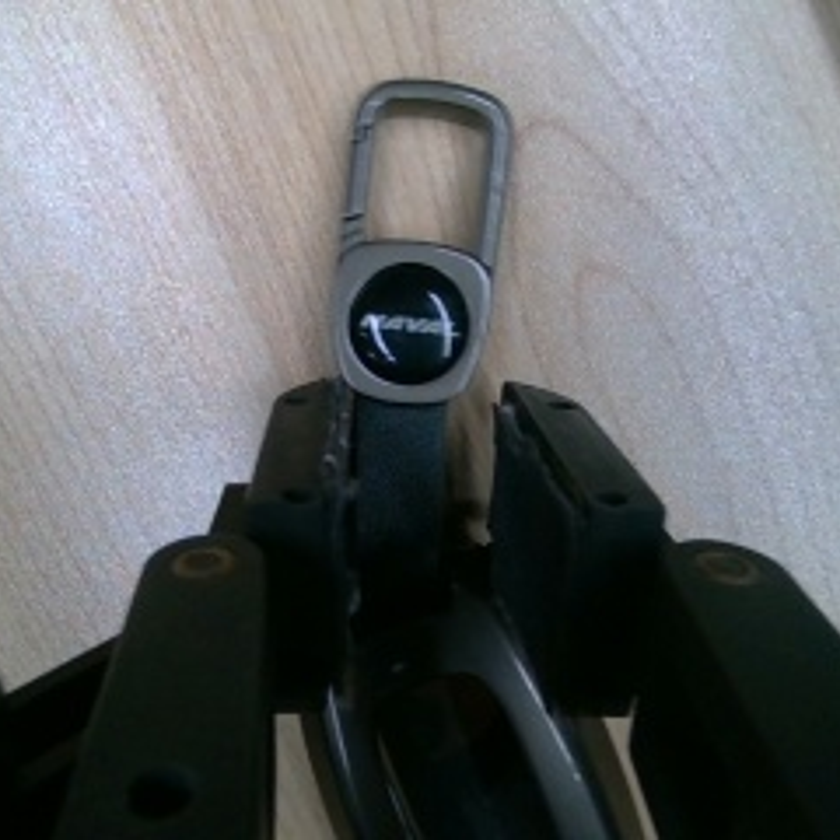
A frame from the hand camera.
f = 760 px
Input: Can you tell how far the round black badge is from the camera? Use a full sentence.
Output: The photo places the round black badge at a depth of 8.6 cm.
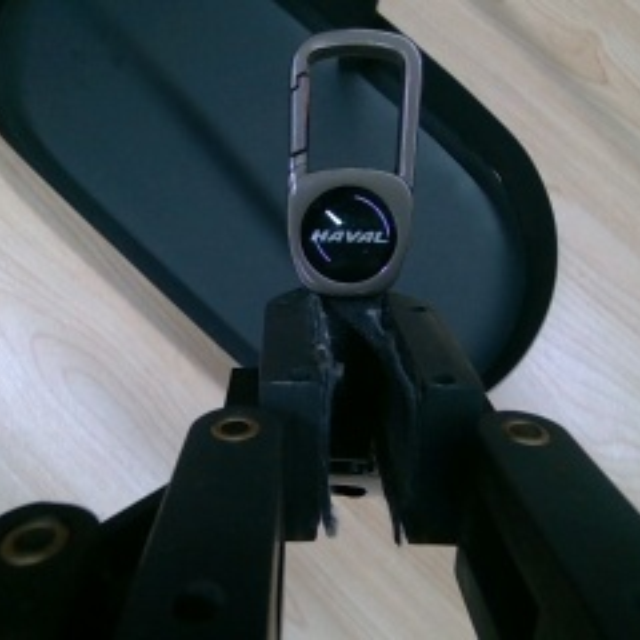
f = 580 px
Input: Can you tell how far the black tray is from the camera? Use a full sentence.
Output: The photo places the black tray at a depth of 27.6 cm.
